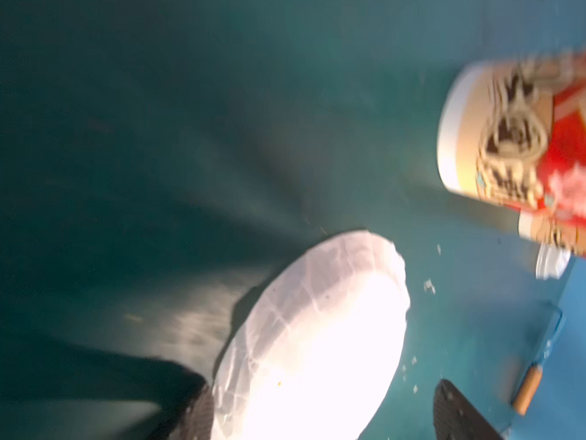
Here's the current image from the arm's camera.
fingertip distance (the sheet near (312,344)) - 0.018 m
